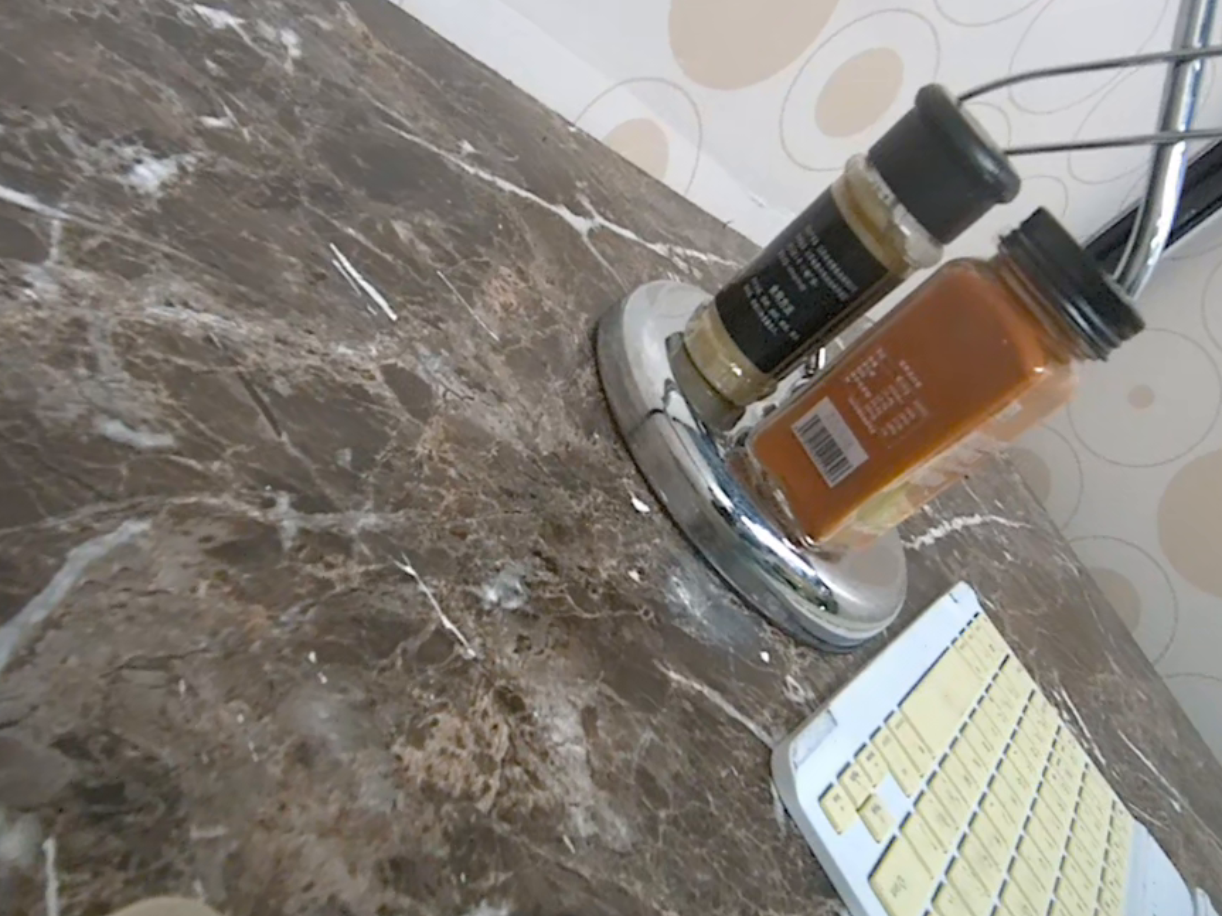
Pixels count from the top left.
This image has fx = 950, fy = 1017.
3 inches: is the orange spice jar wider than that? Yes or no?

No.

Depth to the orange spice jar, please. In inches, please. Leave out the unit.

10.4

